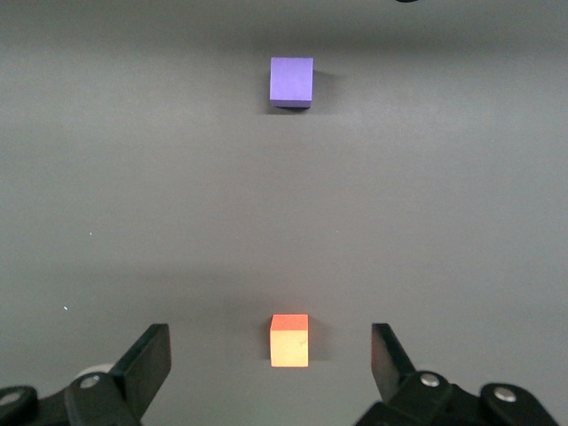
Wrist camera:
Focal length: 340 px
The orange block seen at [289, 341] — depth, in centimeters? 55
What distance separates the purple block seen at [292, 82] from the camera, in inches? 20
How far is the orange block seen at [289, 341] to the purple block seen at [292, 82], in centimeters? 40
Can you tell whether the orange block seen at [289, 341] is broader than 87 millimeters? no
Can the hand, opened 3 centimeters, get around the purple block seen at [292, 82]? no
